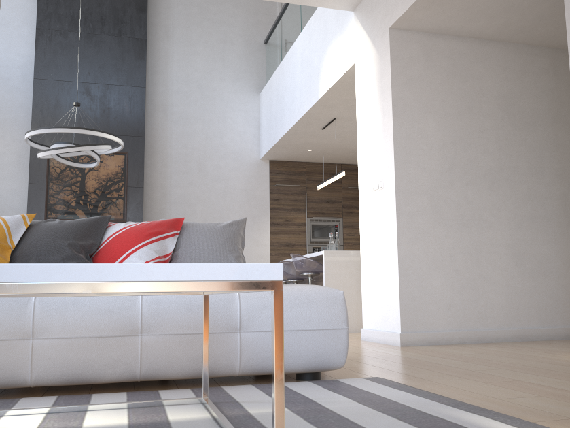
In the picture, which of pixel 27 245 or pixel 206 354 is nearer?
pixel 206 354

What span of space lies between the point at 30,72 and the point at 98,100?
1.09 meters

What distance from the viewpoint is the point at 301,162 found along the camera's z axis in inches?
377

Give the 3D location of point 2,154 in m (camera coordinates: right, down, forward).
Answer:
(-3.91, -0.82, 8.46)

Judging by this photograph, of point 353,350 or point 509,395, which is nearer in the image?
point 509,395

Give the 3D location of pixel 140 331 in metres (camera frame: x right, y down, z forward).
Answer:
(-0.59, 0.48, 2.50)

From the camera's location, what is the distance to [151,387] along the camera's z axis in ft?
8.67

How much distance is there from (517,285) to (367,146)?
1682mm

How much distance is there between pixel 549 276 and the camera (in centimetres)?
488

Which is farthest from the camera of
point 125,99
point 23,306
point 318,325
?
point 125,99

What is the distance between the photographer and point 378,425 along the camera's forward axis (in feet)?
5.63

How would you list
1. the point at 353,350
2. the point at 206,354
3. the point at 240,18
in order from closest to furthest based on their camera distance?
1. the point at 206,354
2. the point at 353,350
3. the point at 240,18

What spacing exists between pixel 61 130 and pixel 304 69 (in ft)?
9.21

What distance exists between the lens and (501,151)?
4.92 meters

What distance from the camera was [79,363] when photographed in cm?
242

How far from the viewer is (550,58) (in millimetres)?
5182

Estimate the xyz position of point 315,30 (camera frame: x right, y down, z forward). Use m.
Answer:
(0.34, -2.05, 6.73)

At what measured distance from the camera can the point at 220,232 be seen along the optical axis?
3.41 meters

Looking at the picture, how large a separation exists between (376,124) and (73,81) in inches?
206

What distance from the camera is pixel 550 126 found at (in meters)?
5.09

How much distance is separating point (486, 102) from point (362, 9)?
140 cm

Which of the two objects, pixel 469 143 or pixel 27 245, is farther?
pixel 469 143

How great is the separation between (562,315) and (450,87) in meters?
2.07
